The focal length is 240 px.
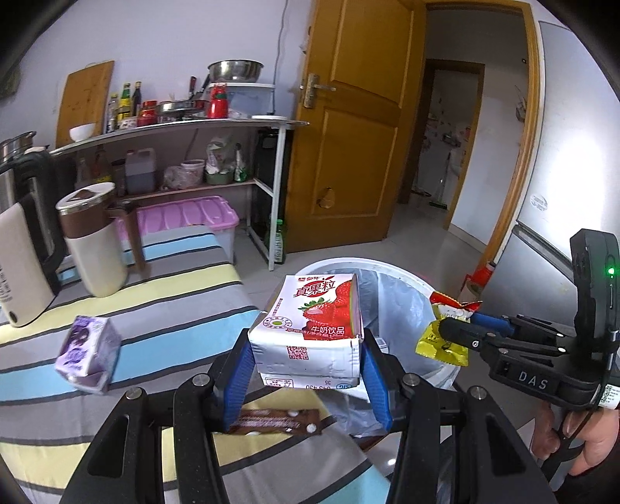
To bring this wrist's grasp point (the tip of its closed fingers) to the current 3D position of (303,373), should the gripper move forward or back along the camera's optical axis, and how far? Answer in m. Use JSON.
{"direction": "back", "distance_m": 0.019}

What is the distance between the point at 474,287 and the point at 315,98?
1145mm

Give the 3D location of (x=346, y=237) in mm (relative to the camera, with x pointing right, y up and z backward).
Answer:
(250, 211, -1503)

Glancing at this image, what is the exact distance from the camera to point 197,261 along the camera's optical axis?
1.085 feet

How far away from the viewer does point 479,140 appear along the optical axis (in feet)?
5.23

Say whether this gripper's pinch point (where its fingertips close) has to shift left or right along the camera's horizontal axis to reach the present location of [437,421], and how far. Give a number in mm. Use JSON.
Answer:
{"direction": "right", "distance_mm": 39}

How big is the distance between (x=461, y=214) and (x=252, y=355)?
2.65 metres

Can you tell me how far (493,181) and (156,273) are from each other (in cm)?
256.8

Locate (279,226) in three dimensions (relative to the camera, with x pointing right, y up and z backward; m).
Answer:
(-0.137, 0.220, -1.156)

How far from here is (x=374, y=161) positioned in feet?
4.16

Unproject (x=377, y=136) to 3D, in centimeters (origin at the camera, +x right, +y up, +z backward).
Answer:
(40.7, 77.5, -117.7)

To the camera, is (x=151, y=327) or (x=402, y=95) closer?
(x=151, y=327)

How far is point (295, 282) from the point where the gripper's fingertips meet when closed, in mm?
37

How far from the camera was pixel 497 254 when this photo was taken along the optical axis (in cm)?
93.2

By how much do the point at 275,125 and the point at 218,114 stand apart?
0.792ft

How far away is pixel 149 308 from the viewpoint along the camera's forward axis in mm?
240

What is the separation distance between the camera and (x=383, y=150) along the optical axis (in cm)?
125.0

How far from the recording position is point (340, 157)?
115.9 cm

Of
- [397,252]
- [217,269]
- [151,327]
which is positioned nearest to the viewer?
[151,327]

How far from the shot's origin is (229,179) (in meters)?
1.10

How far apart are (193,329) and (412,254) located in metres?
1.67

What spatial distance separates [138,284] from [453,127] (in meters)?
4.00

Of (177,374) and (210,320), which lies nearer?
(177,374)

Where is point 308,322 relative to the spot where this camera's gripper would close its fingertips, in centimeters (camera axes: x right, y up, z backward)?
(0.1, 0.9, 1.3)

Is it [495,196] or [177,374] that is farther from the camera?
[495,196]

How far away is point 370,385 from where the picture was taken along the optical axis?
0.09 m

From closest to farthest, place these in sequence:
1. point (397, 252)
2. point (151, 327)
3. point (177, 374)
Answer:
point (177, 374) < point (151, 327) < point (397, 252)
